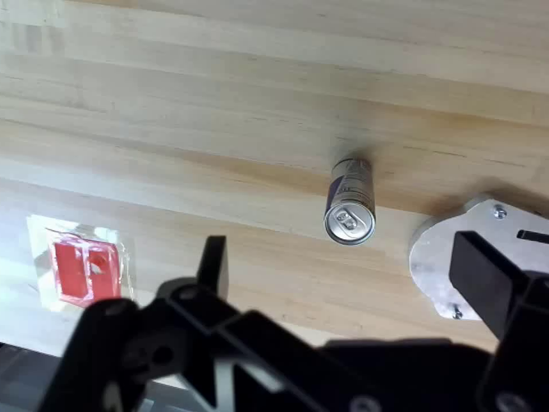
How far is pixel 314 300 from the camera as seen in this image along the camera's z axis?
65.6 cm

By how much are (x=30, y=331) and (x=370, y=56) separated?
0.82m

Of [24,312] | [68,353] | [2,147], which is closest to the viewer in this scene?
[68,353]

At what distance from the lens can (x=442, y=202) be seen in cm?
54.9

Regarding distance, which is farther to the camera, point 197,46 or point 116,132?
point 116,132

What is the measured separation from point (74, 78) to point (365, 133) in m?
0.41

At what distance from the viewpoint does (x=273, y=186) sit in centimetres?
58.8

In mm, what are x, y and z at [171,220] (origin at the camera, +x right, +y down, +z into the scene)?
(-161, 23, 648)

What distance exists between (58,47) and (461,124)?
0.53m

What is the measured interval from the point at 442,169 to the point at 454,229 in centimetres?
7.8

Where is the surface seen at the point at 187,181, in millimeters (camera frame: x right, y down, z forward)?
(-128, -36, 612)

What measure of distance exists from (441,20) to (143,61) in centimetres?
36.4

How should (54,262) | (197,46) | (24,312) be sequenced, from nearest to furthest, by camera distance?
1. (197,46)
2. (54,262)
3. (24,312)

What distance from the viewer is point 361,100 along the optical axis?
0.52 m

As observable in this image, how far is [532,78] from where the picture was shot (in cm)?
46.8

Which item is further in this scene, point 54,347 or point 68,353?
point 54,347

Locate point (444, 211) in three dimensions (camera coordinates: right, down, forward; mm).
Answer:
(220, 7, 554)

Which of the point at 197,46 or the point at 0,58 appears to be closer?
the point at 197,46

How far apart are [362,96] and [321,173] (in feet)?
0.37

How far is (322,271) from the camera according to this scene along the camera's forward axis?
0.63 metres

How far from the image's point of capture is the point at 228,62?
20.69 inches

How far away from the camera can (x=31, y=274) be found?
76.4cm

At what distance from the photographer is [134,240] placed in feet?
2.23
